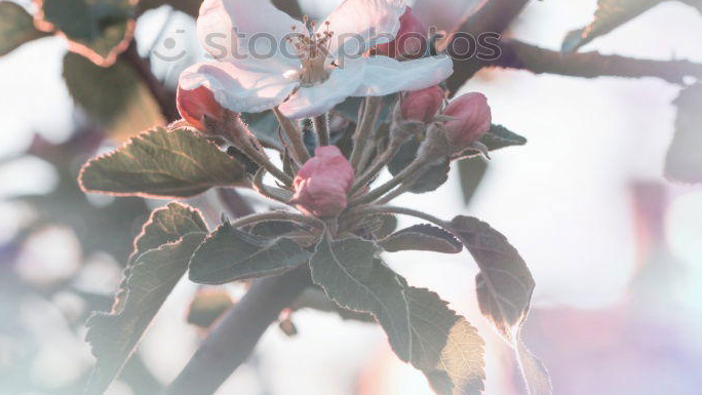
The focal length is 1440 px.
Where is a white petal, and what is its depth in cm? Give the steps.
Location: (238, 84)
Edges: (181, 74), (289, 93)
Span in the image = sqrt((289 - 181)**2 + (93 - 74)**2) = 110 px
True span ~ 1.6 cm
Depth = focal length * true span / span in the image = 1440 * 1.6 / 110 = 20.9 cm
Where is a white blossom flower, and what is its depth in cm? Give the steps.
Location: (305, 53)
Edges: (182, 74), (449, 57)
Span in the image = sqrt((449 - 182)**2 + (74 - 57)**2) = 268 px
True span ~ 4.1 cm
Depth = focal length * true span / span in the image = 1440 * 4.1 / 268 = 22.0 cm
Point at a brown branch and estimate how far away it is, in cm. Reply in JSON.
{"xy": [621, 66], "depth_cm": 24.3}
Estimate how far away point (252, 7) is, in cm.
22.5
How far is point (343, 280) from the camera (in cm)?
19.6
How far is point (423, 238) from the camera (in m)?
0.215
